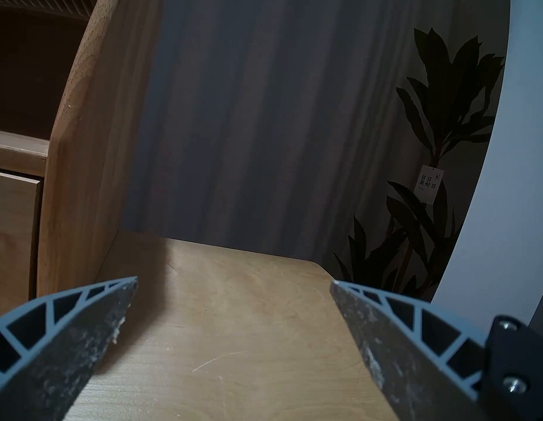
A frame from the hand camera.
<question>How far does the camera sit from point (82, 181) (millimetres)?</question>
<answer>186</answer>
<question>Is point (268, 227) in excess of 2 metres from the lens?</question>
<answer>no</answer>
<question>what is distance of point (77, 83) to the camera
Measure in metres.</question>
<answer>0.151</answer>
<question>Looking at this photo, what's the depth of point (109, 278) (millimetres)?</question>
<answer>340</answer>
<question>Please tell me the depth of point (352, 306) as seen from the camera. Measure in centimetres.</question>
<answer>9.5</answer>
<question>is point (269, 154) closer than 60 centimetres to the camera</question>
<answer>no</answer>
